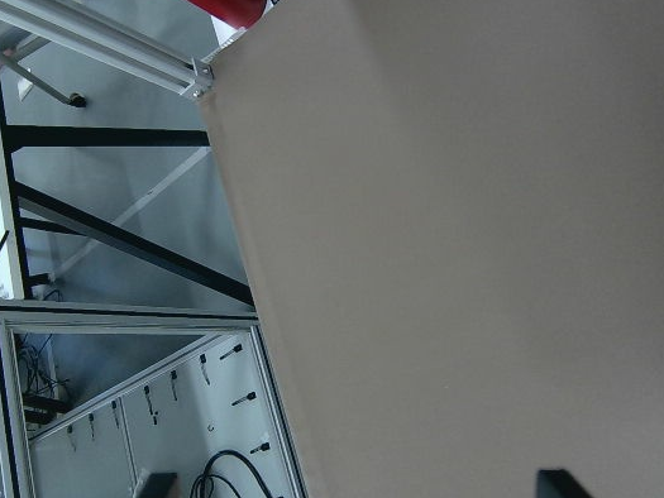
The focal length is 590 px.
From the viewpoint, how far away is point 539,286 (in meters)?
0.449

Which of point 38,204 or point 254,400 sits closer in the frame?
point 38,204

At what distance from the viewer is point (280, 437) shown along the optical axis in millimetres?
1505

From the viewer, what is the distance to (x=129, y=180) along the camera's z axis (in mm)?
2203

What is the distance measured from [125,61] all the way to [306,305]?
0.984ft

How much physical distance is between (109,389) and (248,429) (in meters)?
0.637

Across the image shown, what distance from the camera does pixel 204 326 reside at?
143.1cm

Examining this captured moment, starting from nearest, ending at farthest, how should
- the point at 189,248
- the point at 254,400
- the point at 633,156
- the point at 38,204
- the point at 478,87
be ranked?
the point at 633,156 < the point at 478,87 < the point at 38,204 < the point at 254,400 < the point at 189,248

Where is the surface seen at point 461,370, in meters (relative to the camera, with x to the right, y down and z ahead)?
(0.103, 0.098, 0.474)

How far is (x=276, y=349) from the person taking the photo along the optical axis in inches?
22.80

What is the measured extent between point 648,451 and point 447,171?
257mm

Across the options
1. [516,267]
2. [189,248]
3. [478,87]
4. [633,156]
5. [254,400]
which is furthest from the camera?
[189,248]

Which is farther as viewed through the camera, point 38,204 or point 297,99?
point 38,204

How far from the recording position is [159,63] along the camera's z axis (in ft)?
1.987

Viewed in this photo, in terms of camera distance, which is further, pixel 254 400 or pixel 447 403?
pixel 254 400

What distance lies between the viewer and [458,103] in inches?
20.07

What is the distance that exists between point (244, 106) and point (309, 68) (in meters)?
0.088

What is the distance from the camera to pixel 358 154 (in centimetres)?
56.0

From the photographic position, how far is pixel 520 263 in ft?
1.507

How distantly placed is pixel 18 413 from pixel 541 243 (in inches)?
34.30

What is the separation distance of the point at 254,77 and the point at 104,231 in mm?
840

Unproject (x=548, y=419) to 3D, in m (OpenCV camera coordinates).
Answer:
(0.159, 0.125, 0.435)

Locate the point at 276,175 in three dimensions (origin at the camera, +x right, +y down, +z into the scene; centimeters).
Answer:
(-5.8, -7.7, 61.2)
